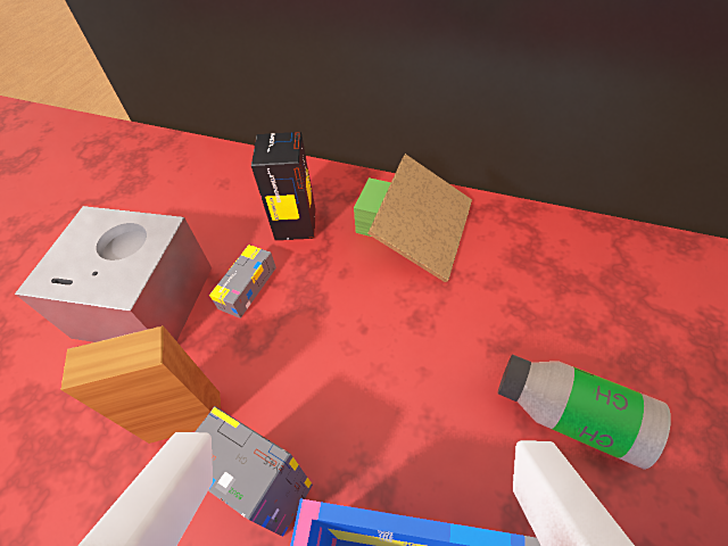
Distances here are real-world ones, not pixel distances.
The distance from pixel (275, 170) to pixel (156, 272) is 0.12 m.
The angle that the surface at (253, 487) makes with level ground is 0°.
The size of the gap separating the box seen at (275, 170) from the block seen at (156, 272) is 0.06 m.
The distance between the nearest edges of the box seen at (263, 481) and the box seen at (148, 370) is 0.03 m.
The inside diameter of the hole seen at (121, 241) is 0.04 m.
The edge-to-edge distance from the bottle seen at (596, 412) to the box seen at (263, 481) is 0.14 m.
